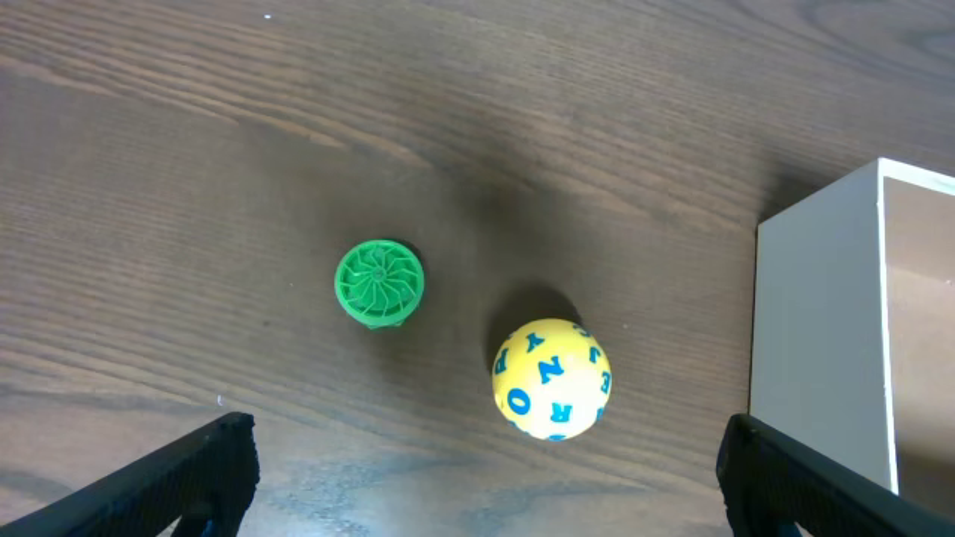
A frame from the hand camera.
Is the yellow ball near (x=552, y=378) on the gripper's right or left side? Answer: Right.
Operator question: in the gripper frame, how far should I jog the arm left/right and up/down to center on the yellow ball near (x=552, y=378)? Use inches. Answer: Right by 1.4 inches and down by 3.3 inches.
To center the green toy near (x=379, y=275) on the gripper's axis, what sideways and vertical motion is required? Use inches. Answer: Left by 2.3 inches and down by 2.2 inches.
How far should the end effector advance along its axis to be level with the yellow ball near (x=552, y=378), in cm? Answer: 12.4 centimetres.
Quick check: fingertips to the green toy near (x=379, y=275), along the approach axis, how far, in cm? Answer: 18.3 centimetres.
